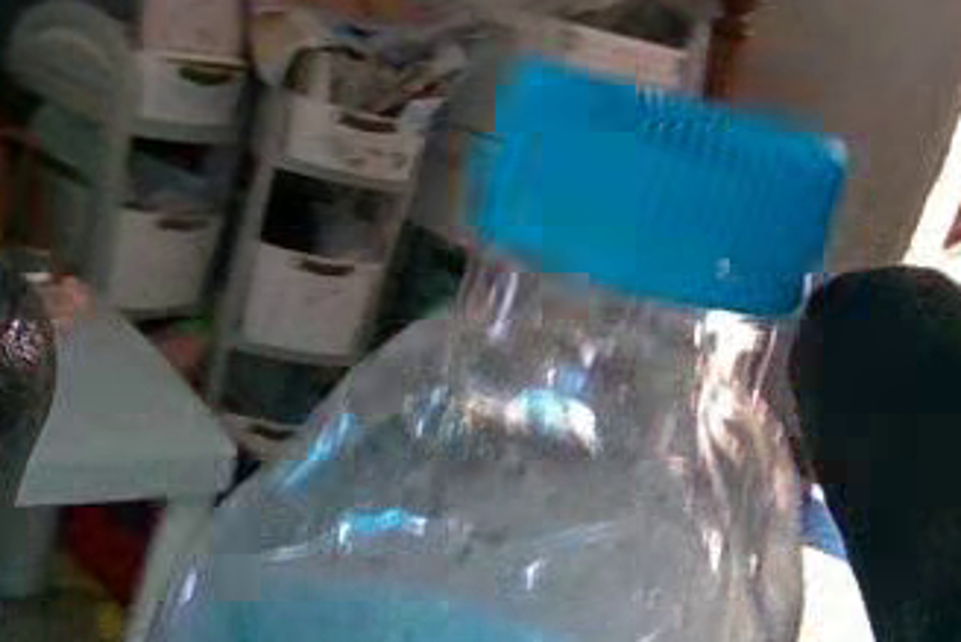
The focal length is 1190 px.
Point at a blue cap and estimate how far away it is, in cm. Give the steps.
Position in the image: (643, 192)
Edges: (492, 152), (827, 240)
Apparent size = √((827 - 492)² + (240 - 152)²) = 346 px
Actual size ≈ 2.8 cm
Depth = focal length · actual size / apparent size = 1190 · 2.8 / 346 = 9.6 cm
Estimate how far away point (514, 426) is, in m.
0.101
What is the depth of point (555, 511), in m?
0.097
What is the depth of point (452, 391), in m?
0.105
